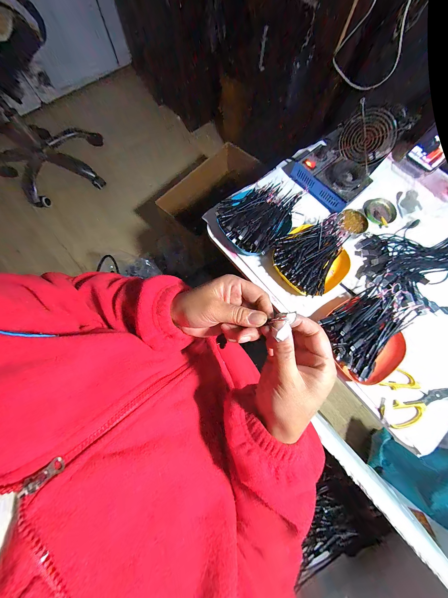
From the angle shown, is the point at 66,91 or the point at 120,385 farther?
the point at 66,91

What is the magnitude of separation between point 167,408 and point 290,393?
14.1 cm

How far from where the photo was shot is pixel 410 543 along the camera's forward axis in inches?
12.36

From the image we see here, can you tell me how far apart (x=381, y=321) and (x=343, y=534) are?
1.555 ft

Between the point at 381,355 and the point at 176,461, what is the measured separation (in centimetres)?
36.7

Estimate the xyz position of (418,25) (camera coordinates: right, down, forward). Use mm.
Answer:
(405, -570, 408)

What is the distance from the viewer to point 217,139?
3.489ft

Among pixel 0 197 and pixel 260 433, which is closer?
pixel 260 433

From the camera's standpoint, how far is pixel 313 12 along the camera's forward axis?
483mm

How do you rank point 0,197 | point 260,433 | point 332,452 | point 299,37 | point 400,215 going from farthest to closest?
point 0,197 > point 299,37 > point 400,215 > point 332,452 > point 260,433

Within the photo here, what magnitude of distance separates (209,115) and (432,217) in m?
1.095

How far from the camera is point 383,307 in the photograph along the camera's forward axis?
1.153 feet

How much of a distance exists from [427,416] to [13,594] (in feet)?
1.718

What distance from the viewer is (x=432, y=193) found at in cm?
46.5

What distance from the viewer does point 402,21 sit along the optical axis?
0.410 meters

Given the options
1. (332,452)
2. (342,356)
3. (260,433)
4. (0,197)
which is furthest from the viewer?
(0,197)

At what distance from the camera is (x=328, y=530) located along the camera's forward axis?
0.419m

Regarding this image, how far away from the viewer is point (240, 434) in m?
0.209

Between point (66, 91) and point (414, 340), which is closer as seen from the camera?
point (414, 340)

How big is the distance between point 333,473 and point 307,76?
3.546ft

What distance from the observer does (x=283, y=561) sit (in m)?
0.225

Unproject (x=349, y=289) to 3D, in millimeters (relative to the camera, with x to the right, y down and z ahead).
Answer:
(260, -19, 405)

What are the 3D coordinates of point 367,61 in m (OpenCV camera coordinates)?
(0.348, -0.573, 0.474)
